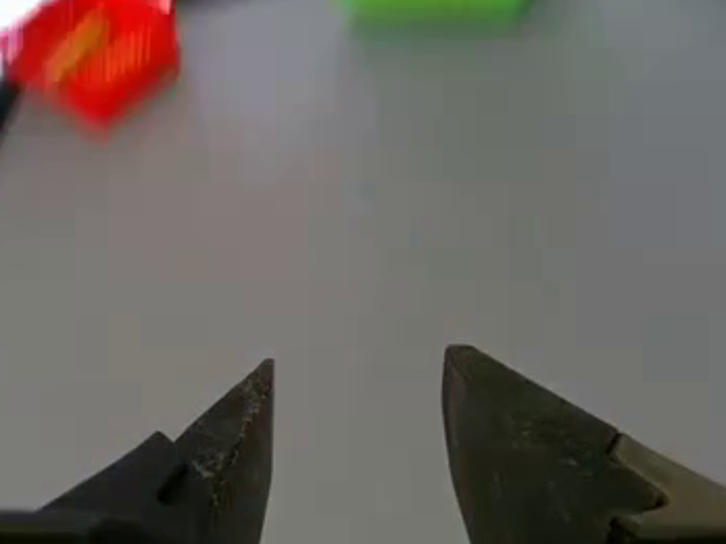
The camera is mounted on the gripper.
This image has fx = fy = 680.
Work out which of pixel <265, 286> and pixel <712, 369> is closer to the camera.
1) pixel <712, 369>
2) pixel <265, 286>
1
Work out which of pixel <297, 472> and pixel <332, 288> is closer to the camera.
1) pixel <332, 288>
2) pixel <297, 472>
2
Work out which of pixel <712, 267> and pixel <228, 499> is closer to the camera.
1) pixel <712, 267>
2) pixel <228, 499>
2
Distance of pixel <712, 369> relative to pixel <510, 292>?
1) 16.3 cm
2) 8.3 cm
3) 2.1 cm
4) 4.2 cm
2
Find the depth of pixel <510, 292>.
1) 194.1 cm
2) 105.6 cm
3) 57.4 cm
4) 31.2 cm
4
